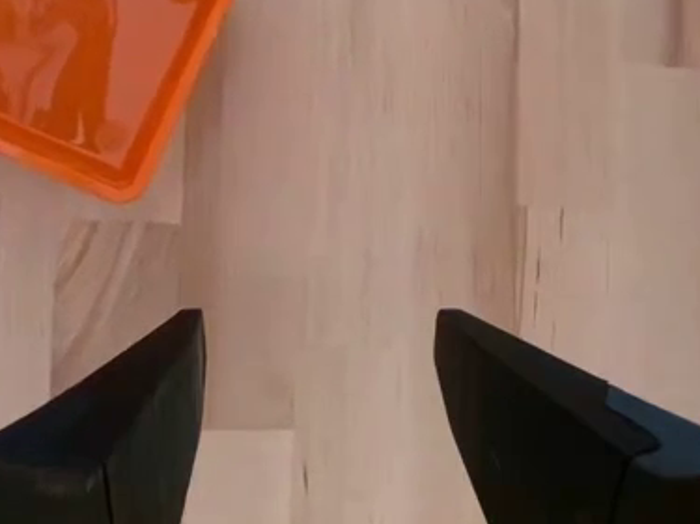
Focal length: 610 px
Only counting the approach direction, the orange basket located at column 12, row 8 is forward of the fingertip plane by 142 mm.
In my own camera frame, to point at the orange basket located at column 12, row 8 I have to go up.
The left/right displacement of the orange basket located at column 12, row 8 relative to the tool tip is 108 mm left.
